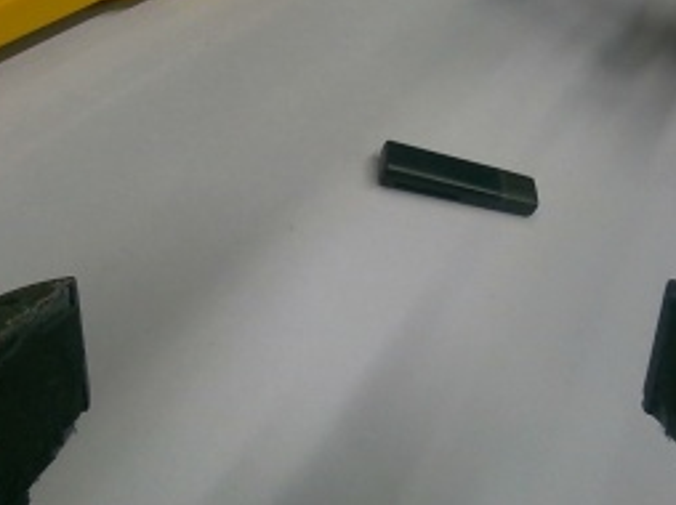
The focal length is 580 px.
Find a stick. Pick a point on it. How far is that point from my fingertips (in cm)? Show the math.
Where the fingertips would meet: pixel (366, 293), depth ≈ 11.2 cm
Stick: pixel (459, 179), depth ≈ 21.2 cm
Ahead = object depth - fingertip depth = 21.2 - 11.2 = 10.0 cm
Right of the fingertips ≈ 4.4 cm
Down from the fingertips ≈ -3.6 cm
Straight-line distance = √(ahead² + right² + down²) = √(10.0² + 4.4² + (-3.6)²) = 11.5 cm
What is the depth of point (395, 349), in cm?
17.4
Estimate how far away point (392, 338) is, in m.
0.176
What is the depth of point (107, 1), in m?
0.254
